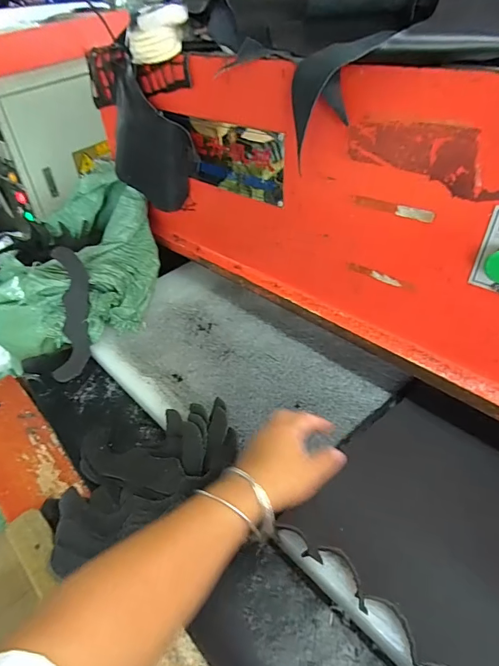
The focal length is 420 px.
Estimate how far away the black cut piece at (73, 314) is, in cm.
75.1
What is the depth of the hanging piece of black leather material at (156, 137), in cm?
75.2
